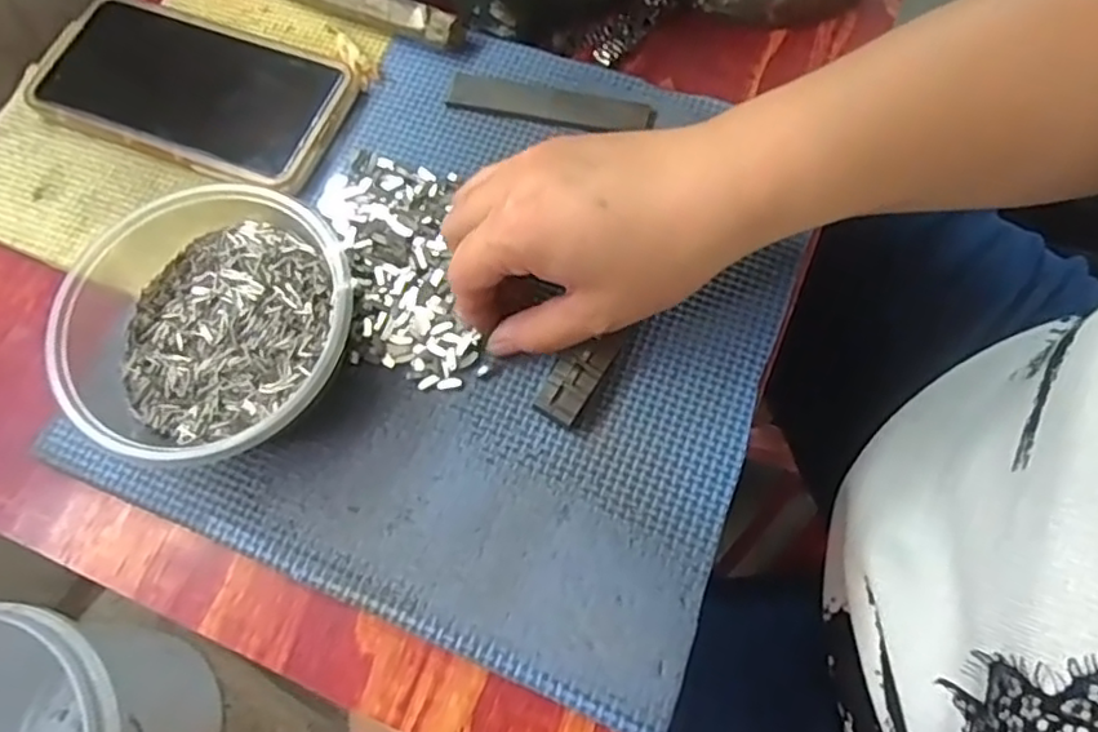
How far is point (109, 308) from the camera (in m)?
0.28
